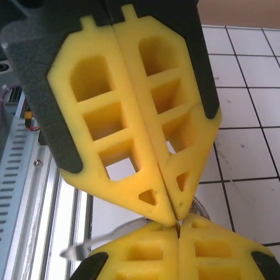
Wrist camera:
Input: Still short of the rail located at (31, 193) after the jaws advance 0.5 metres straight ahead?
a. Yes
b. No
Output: b
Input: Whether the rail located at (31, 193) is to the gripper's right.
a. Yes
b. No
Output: b
